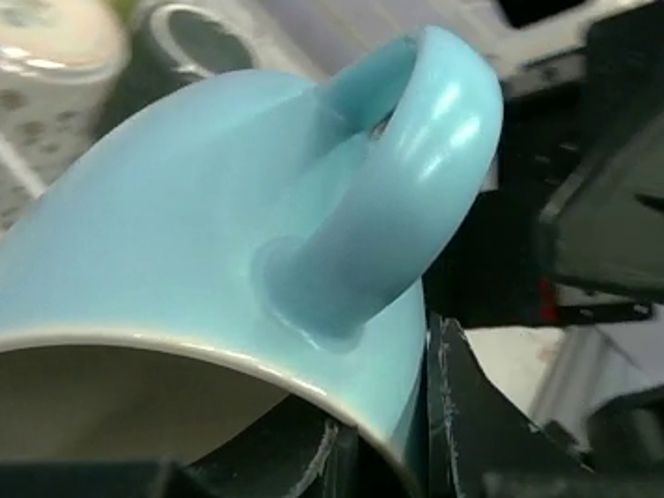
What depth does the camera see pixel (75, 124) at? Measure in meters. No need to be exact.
About 0.37 m.
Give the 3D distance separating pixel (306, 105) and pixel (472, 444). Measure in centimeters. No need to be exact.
Looks like 8 cm.
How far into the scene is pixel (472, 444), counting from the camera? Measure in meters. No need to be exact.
Somewhere near 0.08 m.
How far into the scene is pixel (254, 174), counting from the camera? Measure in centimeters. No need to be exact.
Roughly 12 cm.
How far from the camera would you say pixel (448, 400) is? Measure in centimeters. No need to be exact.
It's about 10 cm away.
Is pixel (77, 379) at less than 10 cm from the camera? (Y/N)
N
